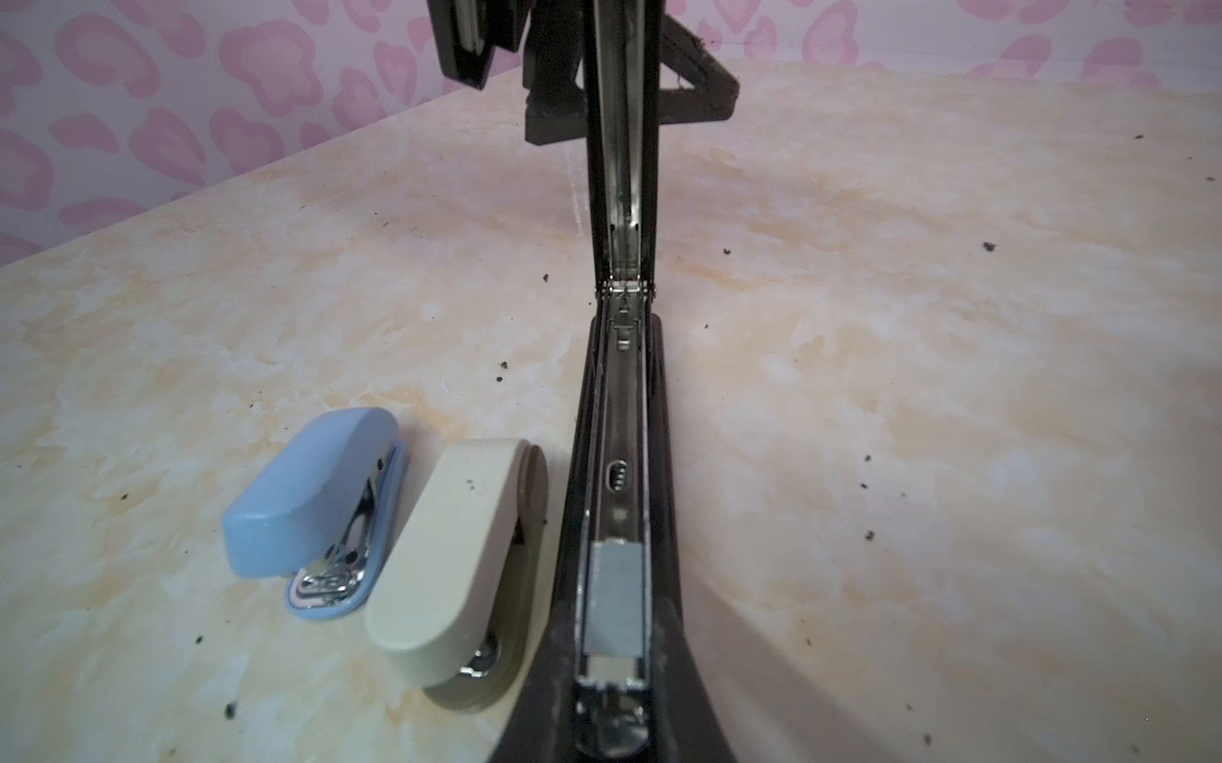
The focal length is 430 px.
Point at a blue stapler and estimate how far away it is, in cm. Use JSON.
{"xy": [307, 522], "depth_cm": 11.3}
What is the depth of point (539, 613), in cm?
12.4
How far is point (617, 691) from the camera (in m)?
0.073
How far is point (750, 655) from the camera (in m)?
0.110
